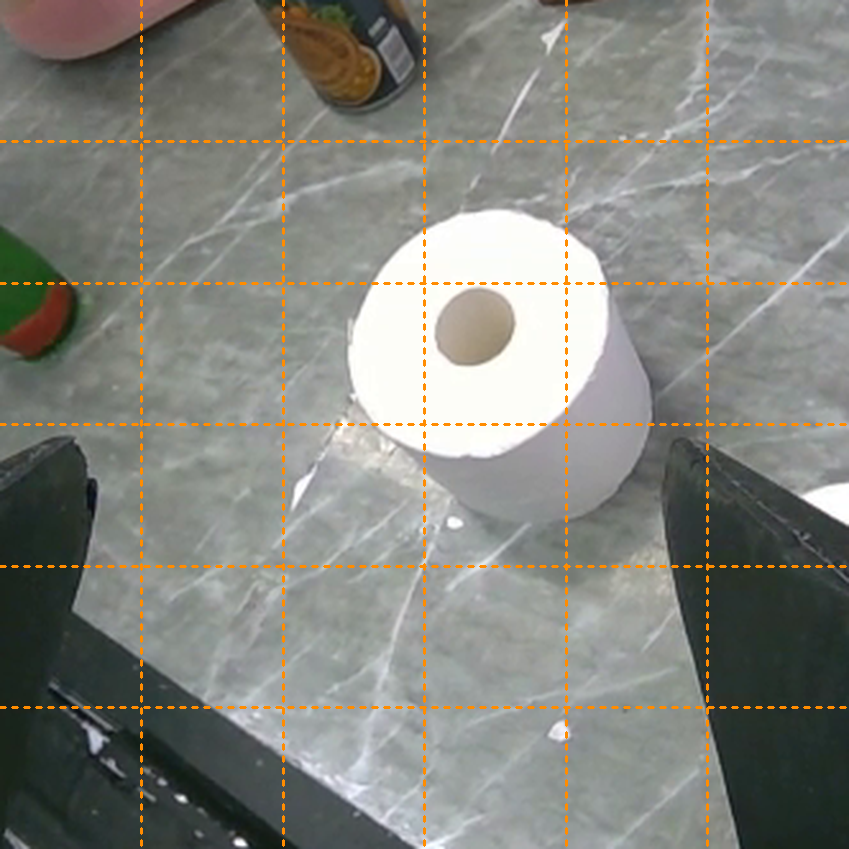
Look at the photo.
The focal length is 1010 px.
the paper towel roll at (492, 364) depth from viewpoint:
40.1 centimeters
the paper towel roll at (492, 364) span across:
14.3 centimeters
